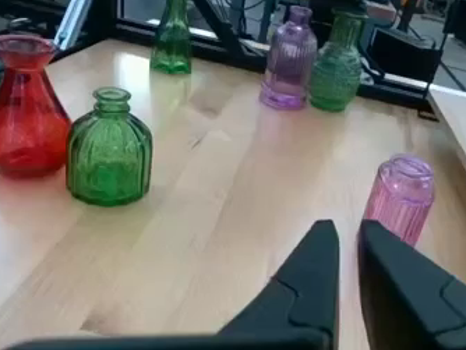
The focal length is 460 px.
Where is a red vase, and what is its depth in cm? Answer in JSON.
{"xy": [25, 122], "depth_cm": 34.3}
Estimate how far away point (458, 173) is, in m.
0.537
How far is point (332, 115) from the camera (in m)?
0.620
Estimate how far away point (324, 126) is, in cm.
57.8
